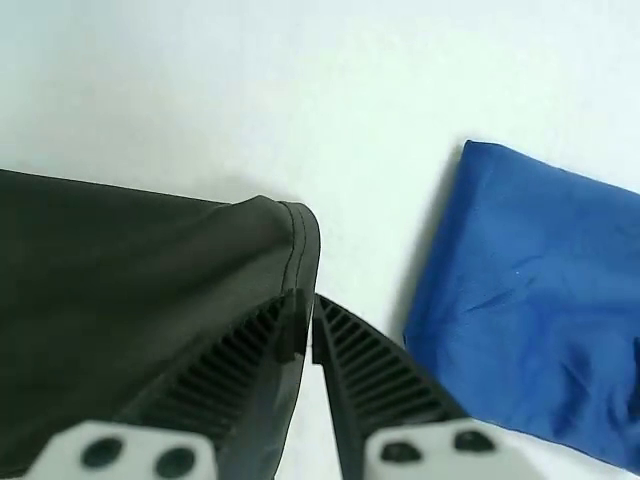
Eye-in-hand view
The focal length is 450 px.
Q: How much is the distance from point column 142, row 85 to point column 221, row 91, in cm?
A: 4.2 cm.
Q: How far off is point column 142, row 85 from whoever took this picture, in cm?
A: 24.4 cm.
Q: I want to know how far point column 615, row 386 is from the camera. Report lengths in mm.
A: 232 mm.
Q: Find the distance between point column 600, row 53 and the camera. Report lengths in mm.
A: 258 mm.
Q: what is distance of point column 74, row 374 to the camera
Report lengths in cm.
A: 22.5 cm.
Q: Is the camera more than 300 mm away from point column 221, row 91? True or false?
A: False.
